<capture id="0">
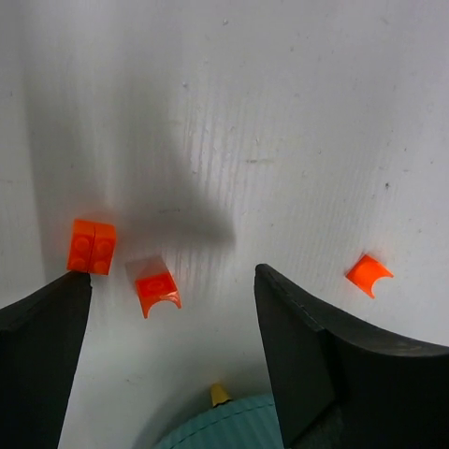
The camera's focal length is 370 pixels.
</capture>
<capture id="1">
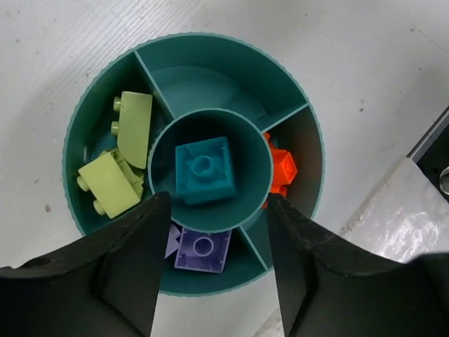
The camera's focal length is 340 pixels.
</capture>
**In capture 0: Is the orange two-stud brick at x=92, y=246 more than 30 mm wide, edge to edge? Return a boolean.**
false

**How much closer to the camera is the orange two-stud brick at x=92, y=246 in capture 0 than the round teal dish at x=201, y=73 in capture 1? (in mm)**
113

